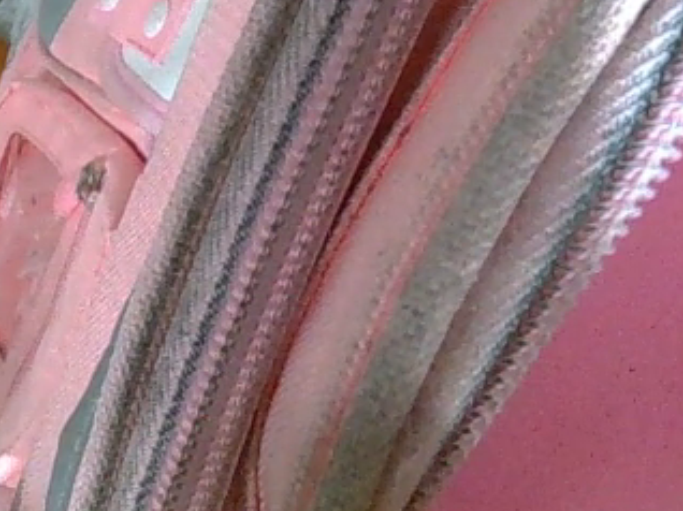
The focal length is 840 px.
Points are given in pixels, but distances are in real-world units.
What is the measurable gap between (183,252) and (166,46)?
0.185 metres

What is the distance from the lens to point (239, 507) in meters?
0.089

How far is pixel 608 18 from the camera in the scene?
0.205 ft

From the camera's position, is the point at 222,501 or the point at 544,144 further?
the point at 222,501

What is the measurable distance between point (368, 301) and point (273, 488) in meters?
0.020

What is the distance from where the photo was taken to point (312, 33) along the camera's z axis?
7.7cm

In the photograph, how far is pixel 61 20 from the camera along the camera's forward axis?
31.8 centimetres

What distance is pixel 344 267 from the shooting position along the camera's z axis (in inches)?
2.96

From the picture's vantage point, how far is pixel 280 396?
0.079m

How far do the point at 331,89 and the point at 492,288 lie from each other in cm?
2.5

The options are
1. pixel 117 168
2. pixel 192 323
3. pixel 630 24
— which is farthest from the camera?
pixel 117 168

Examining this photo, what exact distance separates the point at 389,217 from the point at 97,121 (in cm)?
23.0

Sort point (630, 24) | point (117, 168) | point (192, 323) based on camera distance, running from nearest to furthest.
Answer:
point (630, 24) → point (192, 323) → point (117, 168)

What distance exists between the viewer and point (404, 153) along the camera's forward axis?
73 mm

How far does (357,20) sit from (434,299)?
28 mm

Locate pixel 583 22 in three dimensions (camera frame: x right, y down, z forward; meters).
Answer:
(0.018, -0.017, 0.063)

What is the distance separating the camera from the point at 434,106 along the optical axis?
7.2cm

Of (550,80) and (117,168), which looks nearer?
(550,80)

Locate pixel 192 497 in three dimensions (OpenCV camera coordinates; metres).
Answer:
(-0.015, 0.025, 0.085)

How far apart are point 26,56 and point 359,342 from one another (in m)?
0.316

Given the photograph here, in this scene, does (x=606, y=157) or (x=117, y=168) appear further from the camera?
(x=117, y=168)

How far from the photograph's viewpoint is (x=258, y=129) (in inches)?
3.14

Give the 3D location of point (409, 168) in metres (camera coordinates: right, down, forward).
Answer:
(0.006, -0.007, 0.071)
